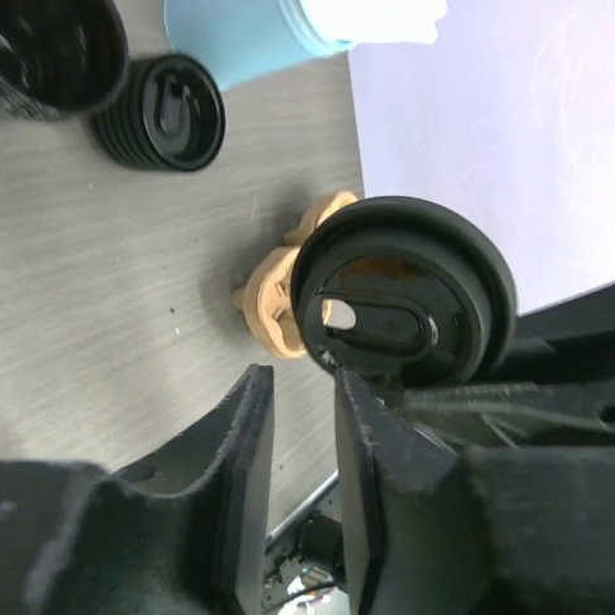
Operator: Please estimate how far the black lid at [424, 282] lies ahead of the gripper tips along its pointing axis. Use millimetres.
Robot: 40 mm
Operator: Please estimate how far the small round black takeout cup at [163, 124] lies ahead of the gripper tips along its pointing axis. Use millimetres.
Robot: 287 mm
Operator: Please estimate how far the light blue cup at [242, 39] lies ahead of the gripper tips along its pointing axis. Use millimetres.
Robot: 373 mm
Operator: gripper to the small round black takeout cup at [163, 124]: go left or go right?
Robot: left
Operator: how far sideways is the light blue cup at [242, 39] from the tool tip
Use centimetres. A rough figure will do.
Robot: left 5 cm
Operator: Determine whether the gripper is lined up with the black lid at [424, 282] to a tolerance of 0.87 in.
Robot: nope
